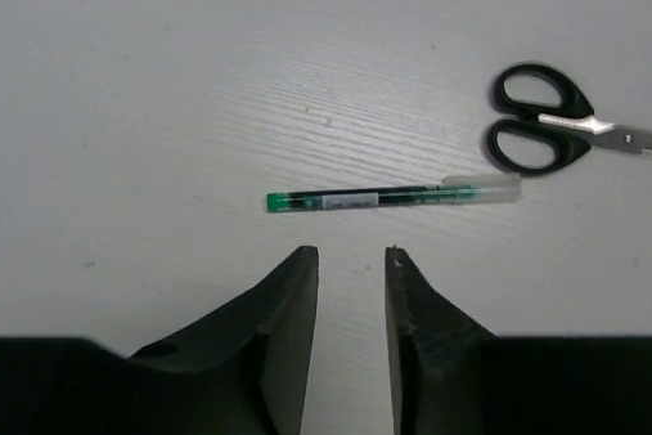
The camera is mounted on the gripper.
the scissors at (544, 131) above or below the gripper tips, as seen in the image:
Above.
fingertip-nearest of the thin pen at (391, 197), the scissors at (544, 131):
The thin pen.
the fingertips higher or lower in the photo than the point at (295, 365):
Higher.
